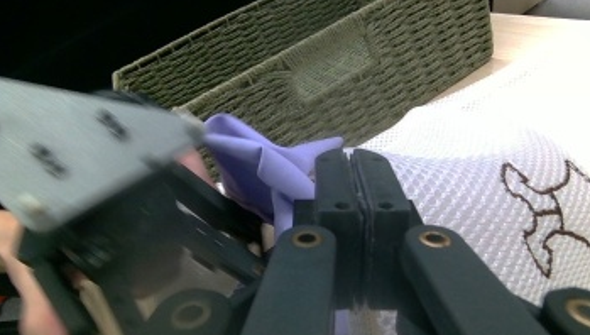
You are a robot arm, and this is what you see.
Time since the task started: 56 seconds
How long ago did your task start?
56 seconds ago

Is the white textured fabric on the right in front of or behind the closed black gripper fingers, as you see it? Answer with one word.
Behind

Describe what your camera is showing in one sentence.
Black gripper fingers are in the foreground, with a purple cloth and a white textured fabric with dark stitching beyond them, a woven green-grey basket at the back, and another blurry mechanical device on the left.

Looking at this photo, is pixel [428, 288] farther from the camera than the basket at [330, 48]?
no

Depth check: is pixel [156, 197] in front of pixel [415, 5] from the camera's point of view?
yes

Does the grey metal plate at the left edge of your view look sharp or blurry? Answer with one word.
Blurry

